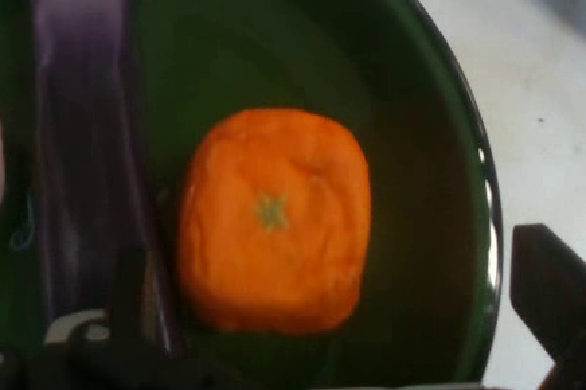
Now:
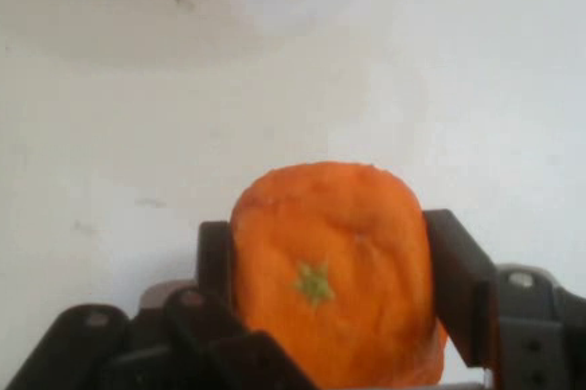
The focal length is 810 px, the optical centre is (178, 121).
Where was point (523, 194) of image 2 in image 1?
out of view
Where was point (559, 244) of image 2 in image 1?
out of view
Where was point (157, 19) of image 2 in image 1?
out of view
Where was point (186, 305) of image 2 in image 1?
on the gripper
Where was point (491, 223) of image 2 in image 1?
out of view
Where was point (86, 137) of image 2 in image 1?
out of view
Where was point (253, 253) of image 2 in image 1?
moved
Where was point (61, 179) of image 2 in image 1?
out of view
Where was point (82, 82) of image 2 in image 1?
out of view
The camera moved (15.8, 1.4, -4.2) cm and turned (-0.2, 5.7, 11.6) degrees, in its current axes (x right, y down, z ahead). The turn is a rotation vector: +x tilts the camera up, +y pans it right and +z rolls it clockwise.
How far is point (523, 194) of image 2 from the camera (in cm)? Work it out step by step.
Match in image 1: out of view, so can't triangulate
Depth ≈ 29.7 cm
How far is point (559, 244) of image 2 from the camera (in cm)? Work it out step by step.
Match in image 1: out of view, so can't triangulate
Depth ≈ 29.3 cm
